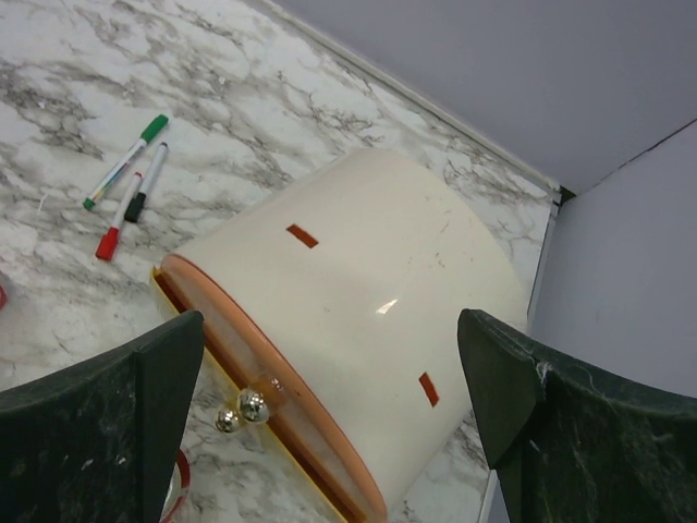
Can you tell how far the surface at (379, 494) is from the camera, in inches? 8.8 in
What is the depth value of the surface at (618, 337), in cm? 49.5 cm
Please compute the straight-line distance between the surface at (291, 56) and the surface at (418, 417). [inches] 21.6 in
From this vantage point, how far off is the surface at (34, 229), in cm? 42.4 cm
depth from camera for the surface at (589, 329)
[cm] 54.1 cm
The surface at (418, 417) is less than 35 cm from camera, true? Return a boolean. true
